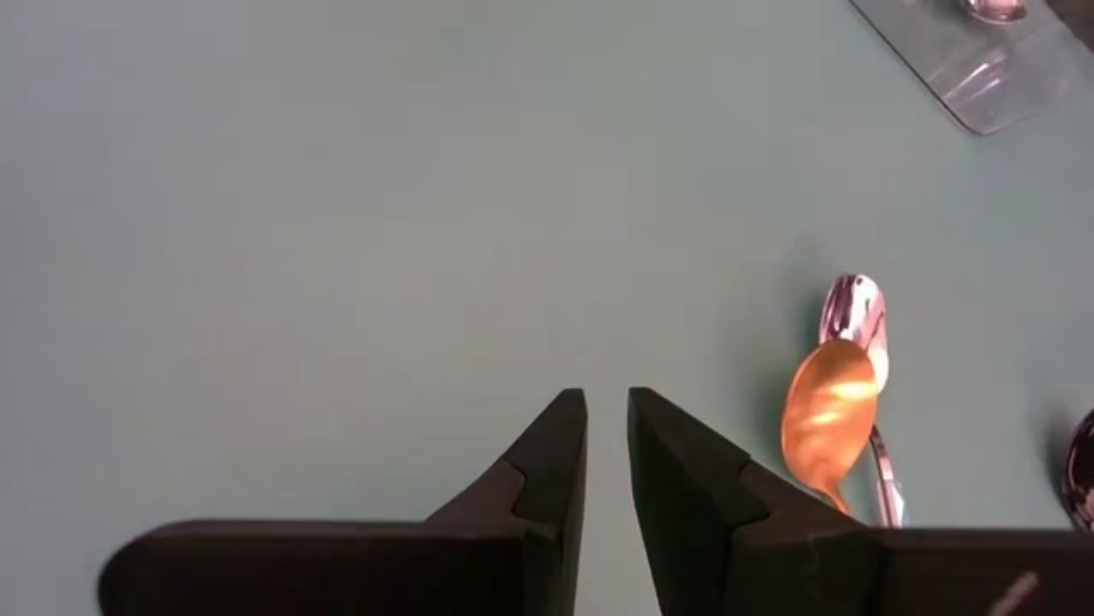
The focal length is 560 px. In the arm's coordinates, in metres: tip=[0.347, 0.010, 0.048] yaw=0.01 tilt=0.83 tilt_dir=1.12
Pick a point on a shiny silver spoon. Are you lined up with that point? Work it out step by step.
Shiny silver spoon: pixel (852, 315)
Spot straight below the gripper: (508, 445)
Offset right in the image ≈ 0.128 m
Offset up in the image ≈ 0.052 m
Image right, in the arm's axes = (cos(yaw), sin(yaw)) = (cos(0.01), sin(0.01)) = (1.000, 0.010)
Image up, in the arm's axes = (-sin(yaw), cos(yaw)) = (-0.010, 1.000)
Move = offset right × image right + offset up × image up = 0.128 × (1.000, 0.010) + 0.052 × (-0.010, 1.000) = (0.127, 0.053) m
Target = tip + move = (0.347, 0.010) + (0.127, 0.053) = (0.474, 0.063) m
Length of the move = √(0.127² + 0.053²) = 0.138 m
Lined up (within 0.02 m)? 0.138 ≥ 0.02, so no
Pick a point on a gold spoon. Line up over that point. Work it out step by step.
Gold spoon: pixel (829, 413)
Spot straight below the gripper: (508, 445)
Offset right in the image ≈ 0.102 m
Offset up in the image ≈ 0.013 m
Image right, in the arm's axes = (cos(yaw), sin(yaw)) = (cos(0.01), sin(0.01)) = (1.000, 0.010)
Image up, in the arm's axes = (-sin(yaw), cos(yaw)) = (-0.010, 1.000)
Move = offset right × image right + offset up × image up = 0.102 × (1.000, 0.010) + 0.013 × (-0.010, 1.000) = (0.102, 0.014) m
Target = tip + move = (0.347, 0.010) + (0.102, 0.014) = (0.449, 0.024) m
Length of the move = √(0.102² + 0.014²) = 0.103 m
Lined up before moving (within 0.02 m)? 0.103 ≥ 0.02, so no
